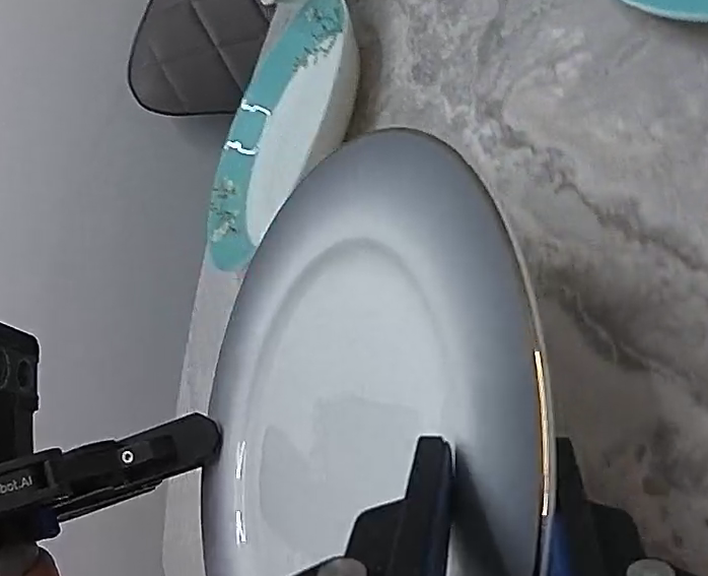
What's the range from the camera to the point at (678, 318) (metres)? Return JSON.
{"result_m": 0.151}
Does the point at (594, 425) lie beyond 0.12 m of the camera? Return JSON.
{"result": true}
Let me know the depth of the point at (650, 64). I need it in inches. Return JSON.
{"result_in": 7.1}
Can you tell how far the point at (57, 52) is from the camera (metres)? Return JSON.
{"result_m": 0.963}
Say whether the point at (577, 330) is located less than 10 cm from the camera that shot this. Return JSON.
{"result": false}
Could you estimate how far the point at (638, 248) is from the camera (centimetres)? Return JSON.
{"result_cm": 17.0}
